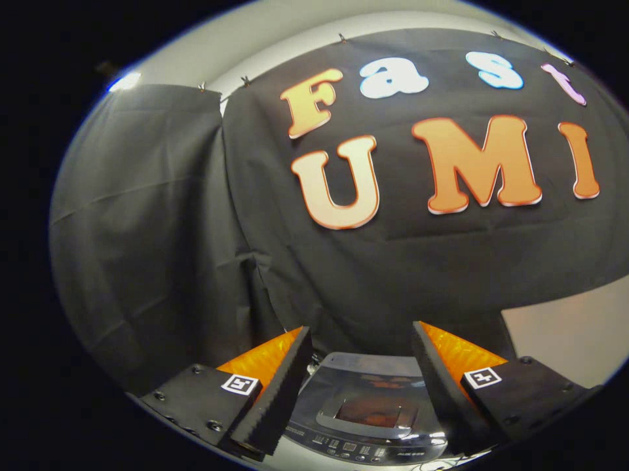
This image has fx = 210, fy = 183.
[INFO] pixel column 346, row 153 camera range (centimeters): 64.7
[INFO] pixel column 489, row 118 depth (from camera) (centimeters): 36.8
[INFO] pixel column 316, row 224 depth value (centimeters): 77.2
